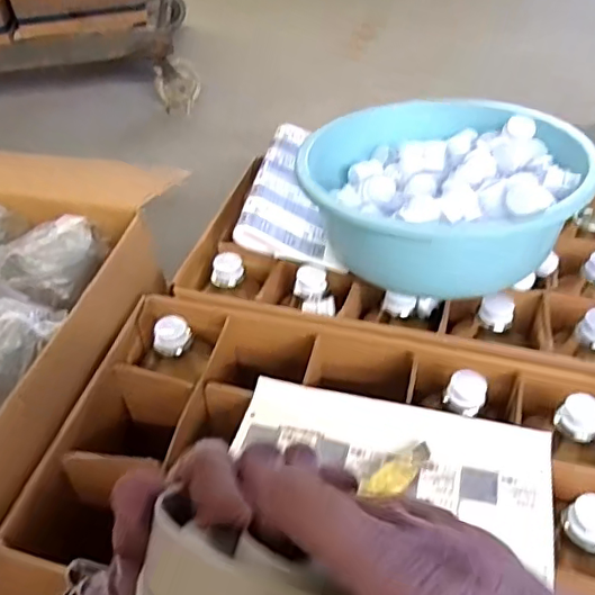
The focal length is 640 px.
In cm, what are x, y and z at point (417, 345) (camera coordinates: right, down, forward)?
(14.2, 5.7, 75.2)

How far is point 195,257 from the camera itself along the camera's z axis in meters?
0.894

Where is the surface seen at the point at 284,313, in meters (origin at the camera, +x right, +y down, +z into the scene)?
(-0.017, 0.019, 0.779)

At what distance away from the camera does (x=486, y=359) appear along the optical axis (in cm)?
73.9

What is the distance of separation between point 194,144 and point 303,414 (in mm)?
1474

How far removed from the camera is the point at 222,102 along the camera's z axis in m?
1.999

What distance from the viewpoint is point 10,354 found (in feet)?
2.194

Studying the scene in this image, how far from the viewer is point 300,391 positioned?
69.4 centimetres

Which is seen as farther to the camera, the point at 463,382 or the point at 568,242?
the point at 568,242

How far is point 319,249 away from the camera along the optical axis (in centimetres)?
87.7

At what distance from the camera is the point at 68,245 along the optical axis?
2.654 feet

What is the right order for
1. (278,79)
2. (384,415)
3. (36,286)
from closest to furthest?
(384,415) → (36,286) → (278,79)

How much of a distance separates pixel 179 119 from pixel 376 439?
1487 millimetres

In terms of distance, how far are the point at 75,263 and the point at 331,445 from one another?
39.3 centimetres

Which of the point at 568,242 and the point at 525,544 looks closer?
the point at 525,544

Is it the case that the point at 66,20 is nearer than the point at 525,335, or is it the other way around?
the point at 525,335

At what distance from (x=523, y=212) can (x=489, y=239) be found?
47mm

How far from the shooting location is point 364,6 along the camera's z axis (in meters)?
2.381

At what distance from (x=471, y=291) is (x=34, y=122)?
1693 mm

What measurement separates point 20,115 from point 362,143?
4.796 feet

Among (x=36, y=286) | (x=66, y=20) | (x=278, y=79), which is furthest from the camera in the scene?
(x=278, y=79)

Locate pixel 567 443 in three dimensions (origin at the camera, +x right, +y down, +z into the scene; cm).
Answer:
(28.8, 15.6, 68.6)

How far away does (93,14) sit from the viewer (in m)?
1.752
